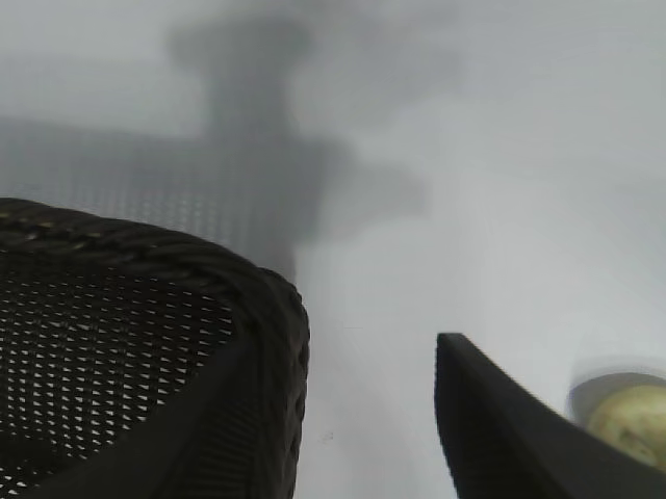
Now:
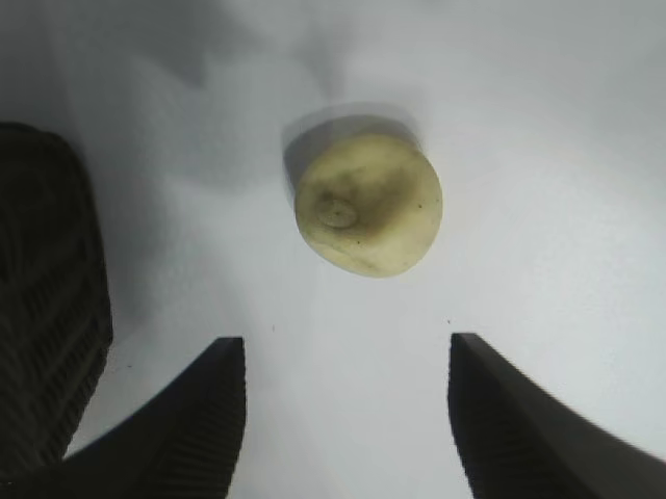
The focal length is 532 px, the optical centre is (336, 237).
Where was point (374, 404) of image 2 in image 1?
out of view
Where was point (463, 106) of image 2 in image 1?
out of view
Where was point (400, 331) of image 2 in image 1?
out of view
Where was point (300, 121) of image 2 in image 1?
[595, 361]
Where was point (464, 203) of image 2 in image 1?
out of view
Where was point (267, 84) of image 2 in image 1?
[573, 327]
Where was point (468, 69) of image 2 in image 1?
out of view
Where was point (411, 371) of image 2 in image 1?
out of view
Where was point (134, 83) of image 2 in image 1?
[462, 301]
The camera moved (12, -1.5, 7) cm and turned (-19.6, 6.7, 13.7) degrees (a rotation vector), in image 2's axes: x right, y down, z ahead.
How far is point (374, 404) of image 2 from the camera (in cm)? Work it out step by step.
In image 1: out of view, so can't triangulate
Depth ≈ 27.2 cm
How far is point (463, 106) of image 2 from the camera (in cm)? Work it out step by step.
In image 1: out of view, so can't triangulate
Depth ≈ 22.6 cm
